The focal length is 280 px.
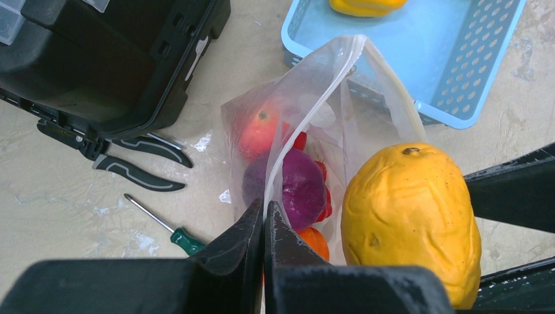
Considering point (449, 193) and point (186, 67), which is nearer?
point (449, 193)

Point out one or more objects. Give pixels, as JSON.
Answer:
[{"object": "red fruit", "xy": [258, 131]}]

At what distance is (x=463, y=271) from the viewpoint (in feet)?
0.332

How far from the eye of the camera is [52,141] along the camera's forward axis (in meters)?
0.324

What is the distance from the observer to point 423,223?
0.338 feet

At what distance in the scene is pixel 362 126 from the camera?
1.153 feet

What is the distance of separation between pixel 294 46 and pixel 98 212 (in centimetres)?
28.9

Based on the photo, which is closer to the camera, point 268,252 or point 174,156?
point 268,252

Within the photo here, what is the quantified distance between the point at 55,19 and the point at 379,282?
168 mm

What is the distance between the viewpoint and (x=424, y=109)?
270 millimetres

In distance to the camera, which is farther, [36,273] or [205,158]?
[205,158]

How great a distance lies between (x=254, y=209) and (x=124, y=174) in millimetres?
258

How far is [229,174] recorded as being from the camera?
337mm

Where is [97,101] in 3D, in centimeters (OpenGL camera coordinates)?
(-11.6, 3.5, -17.6)

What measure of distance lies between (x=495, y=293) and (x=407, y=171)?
37.8 centimetres

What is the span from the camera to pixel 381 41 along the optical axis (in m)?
0.350

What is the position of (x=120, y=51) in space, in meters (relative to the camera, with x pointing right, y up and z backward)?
(-0.097, 0.065, -0.169)

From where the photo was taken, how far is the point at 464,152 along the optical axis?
14.25 inches
